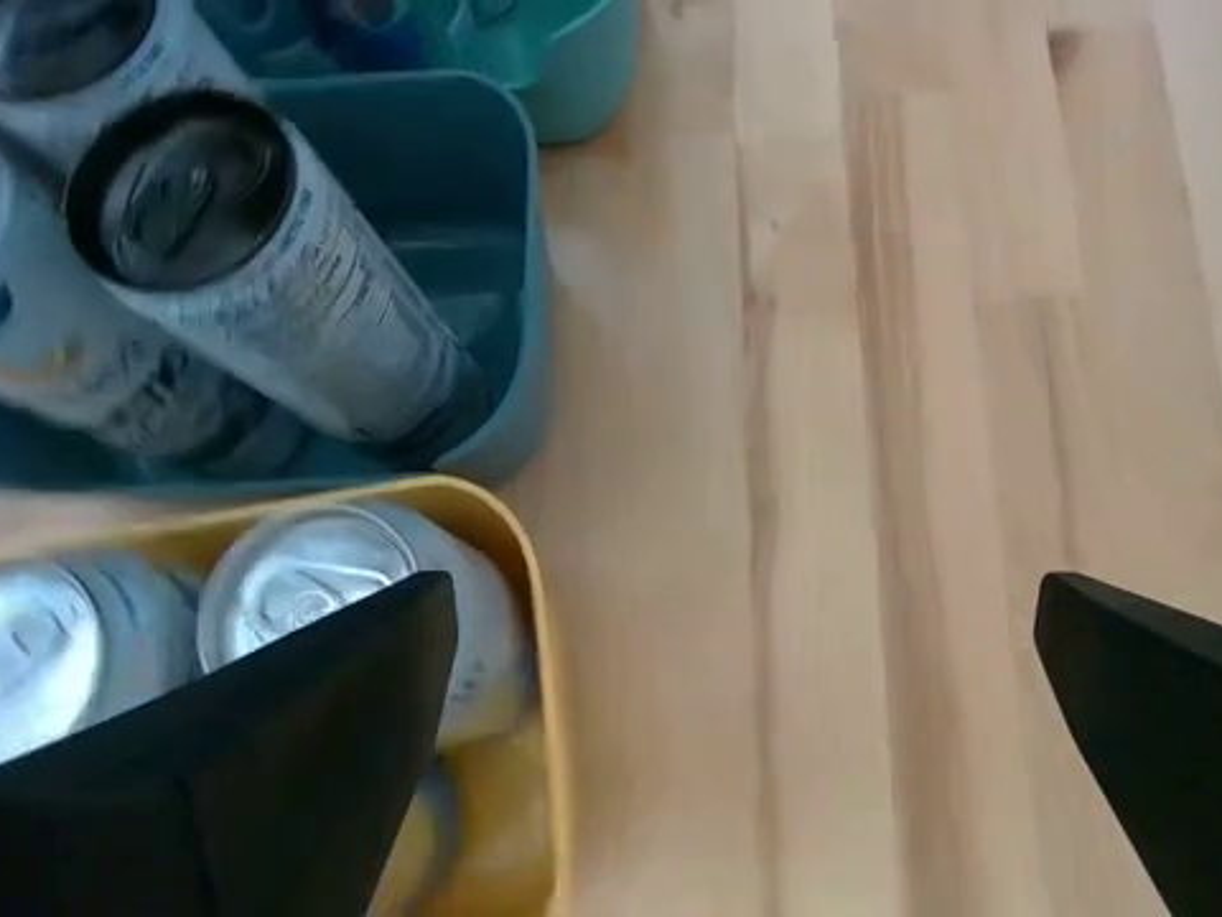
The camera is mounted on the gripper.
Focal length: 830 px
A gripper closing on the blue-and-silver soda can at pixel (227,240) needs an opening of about 5 centimetres.
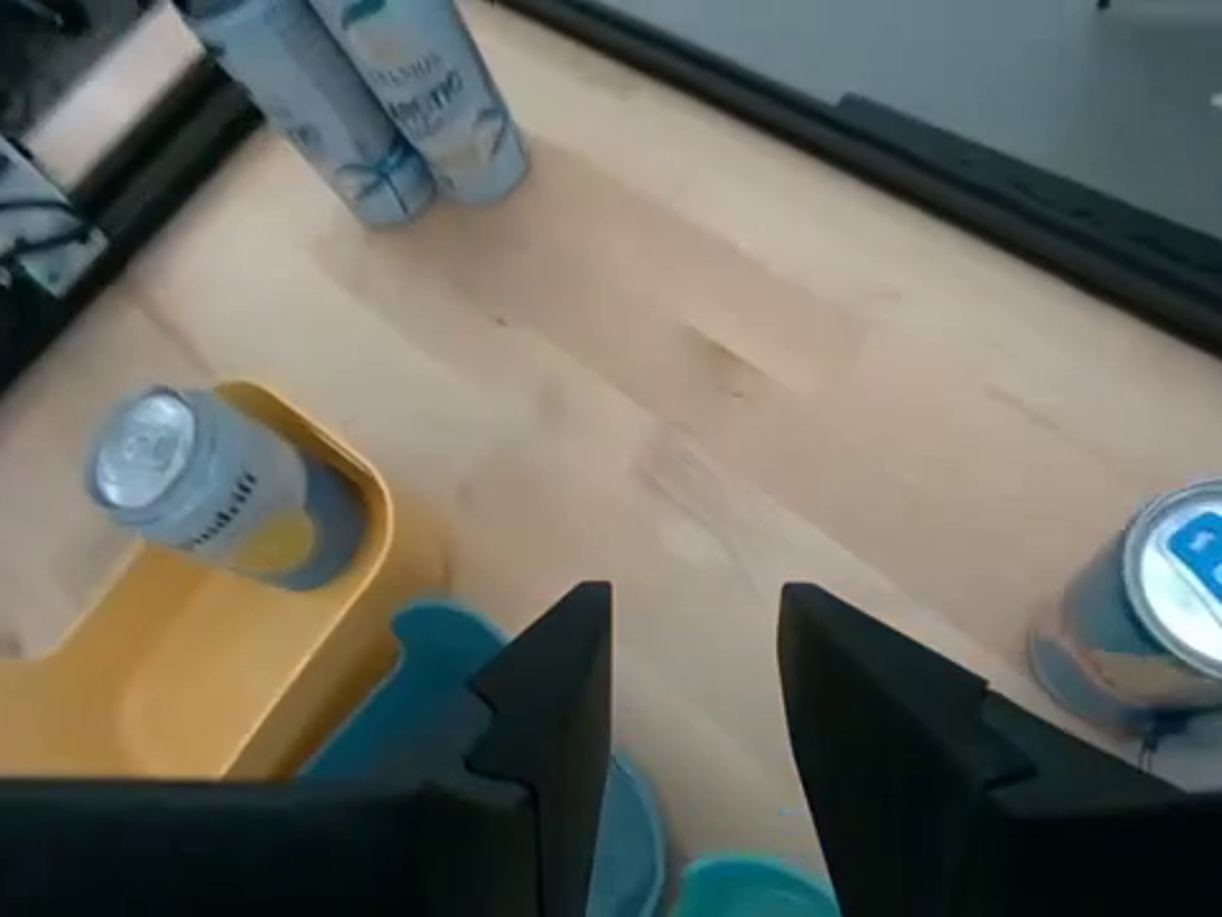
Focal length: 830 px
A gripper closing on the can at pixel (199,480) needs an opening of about 6 centimetres.
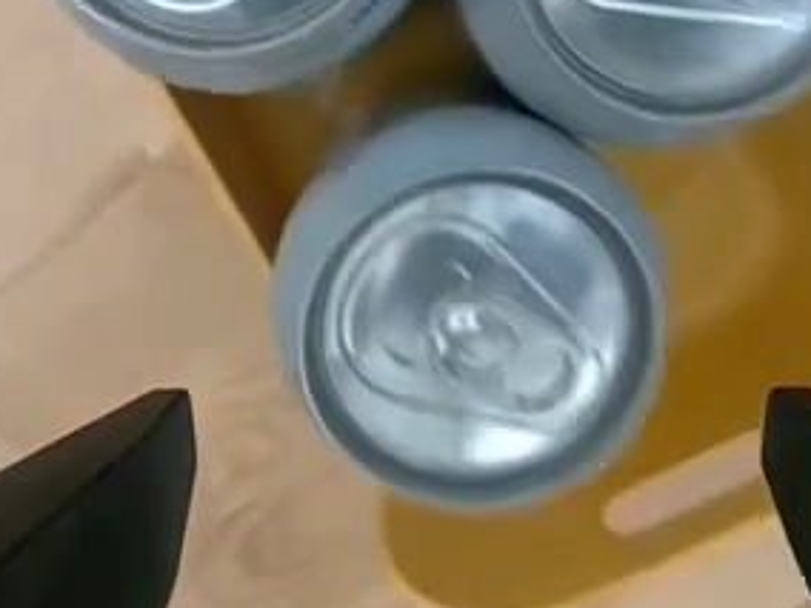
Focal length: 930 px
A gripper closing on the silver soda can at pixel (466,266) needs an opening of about 6 centimetres.
